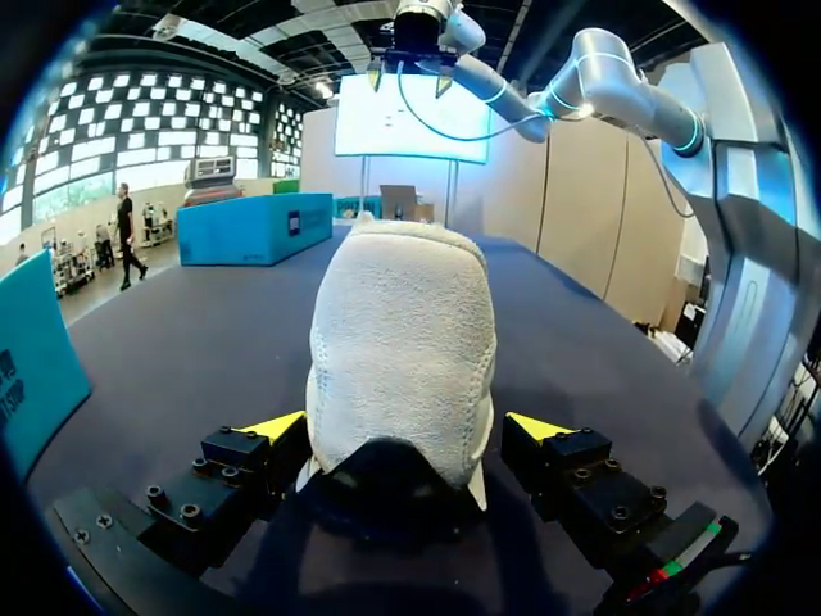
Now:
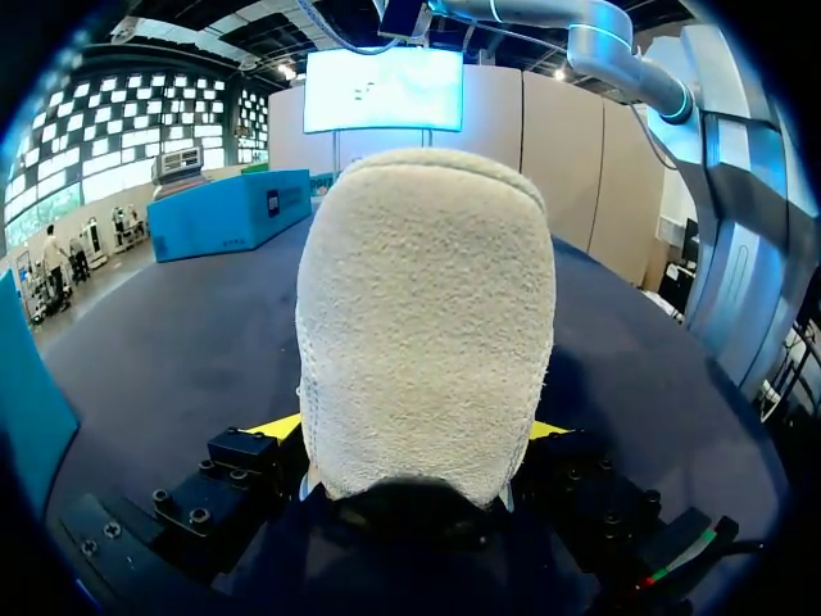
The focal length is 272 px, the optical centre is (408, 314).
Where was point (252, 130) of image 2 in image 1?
[286, 144]
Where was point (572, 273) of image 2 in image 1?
[569, 311]
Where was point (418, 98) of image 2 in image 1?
[446, 128]
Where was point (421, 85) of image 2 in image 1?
[449, 115]
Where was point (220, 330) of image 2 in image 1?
[227, 334]
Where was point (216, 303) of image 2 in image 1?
[228, 310]
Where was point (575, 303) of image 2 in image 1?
[562, 340]
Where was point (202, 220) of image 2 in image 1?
[225, 232]
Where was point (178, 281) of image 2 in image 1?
[198, 286]
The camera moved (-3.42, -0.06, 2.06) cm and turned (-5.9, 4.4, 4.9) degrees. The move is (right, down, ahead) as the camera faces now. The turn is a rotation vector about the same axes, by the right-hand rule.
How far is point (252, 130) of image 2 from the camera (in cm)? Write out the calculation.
Same point in image 1: (286, 144)
Lens distortion: too large to triangulate
Estimated depth ~ 418.1 cm
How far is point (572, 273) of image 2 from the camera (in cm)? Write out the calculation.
Same point in image 1: (569, 311)
Lens distortion: too large to triangulate
Estimated depth ~ 35.0 cm
